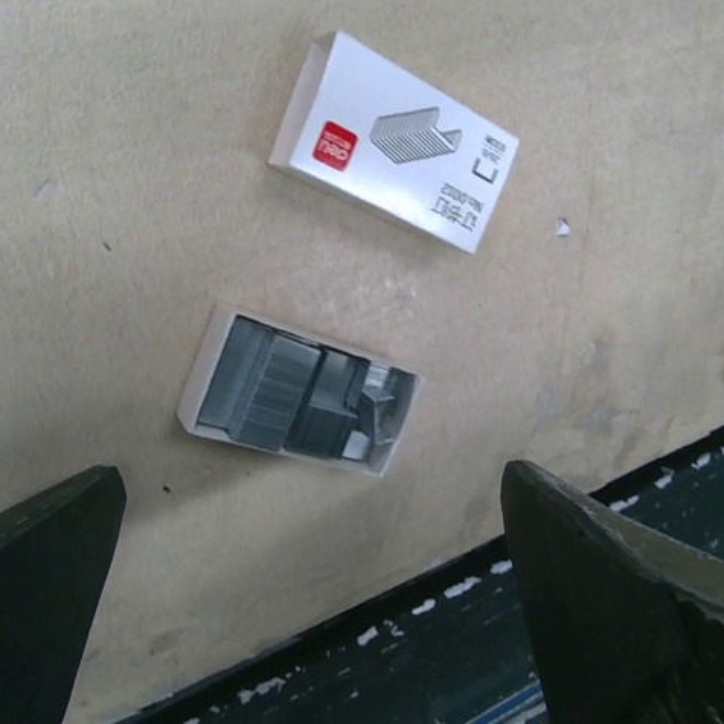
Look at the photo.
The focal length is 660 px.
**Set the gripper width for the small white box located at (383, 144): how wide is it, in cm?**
3.1

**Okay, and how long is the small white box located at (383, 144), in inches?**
2.2

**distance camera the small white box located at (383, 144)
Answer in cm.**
14.5

